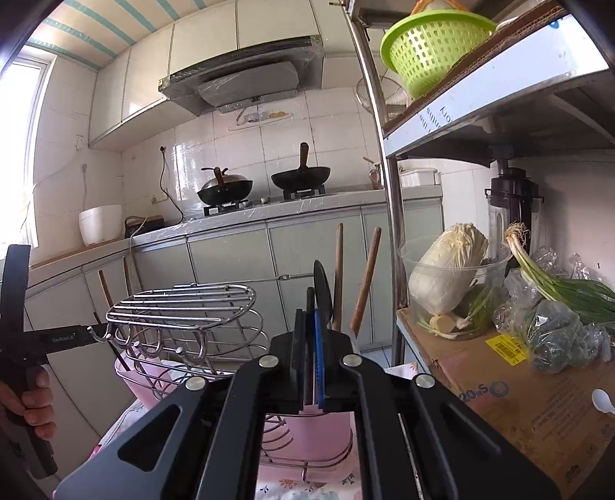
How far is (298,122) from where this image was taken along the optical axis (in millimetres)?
1379

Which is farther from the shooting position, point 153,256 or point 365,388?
point 153,256

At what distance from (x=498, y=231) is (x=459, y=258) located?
0.16m

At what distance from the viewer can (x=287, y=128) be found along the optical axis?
4.554ft

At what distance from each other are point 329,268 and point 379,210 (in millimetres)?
321

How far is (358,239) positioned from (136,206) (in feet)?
5.57

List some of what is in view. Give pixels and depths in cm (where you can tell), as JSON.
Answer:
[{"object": "thin black utensil", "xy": [309, 308]}, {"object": "pink holder", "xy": [319, 435], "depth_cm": 14.6}]

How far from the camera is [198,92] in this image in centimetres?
104.5

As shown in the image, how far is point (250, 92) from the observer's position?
1213 millimetres

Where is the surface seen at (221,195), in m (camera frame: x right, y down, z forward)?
(-0.451, -0.298, 1.137)

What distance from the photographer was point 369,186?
1447mm

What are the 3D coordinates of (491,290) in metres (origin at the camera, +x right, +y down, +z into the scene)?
(0.330, 0.067, 0.331)

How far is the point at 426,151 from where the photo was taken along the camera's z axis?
425 mm

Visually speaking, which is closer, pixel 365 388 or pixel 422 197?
pixel 365 388

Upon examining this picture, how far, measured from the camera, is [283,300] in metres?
1.04

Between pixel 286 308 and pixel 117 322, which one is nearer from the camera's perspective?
pixel 117 322

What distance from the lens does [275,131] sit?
139.3cm

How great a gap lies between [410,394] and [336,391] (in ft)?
0.08
